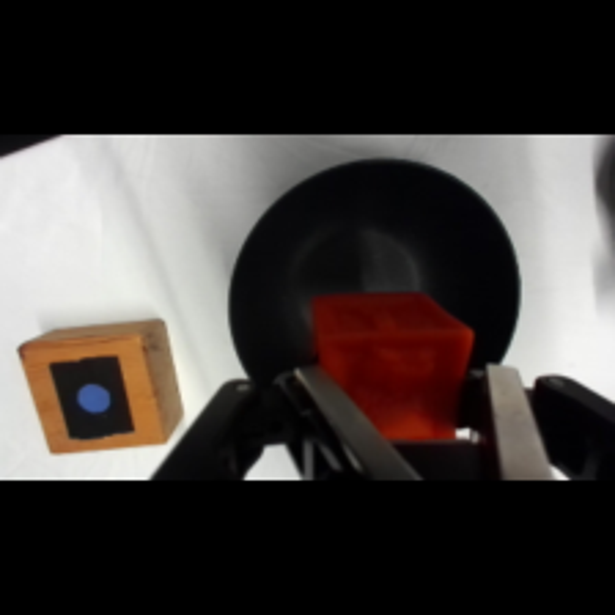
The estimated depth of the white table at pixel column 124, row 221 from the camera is 9.7 in.
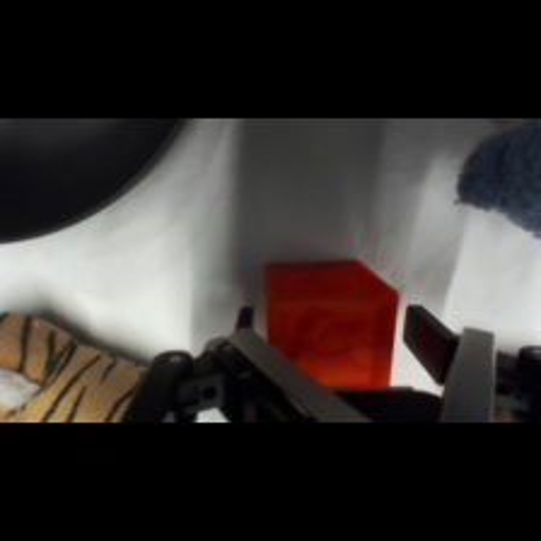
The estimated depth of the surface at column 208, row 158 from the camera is 5.9 in.
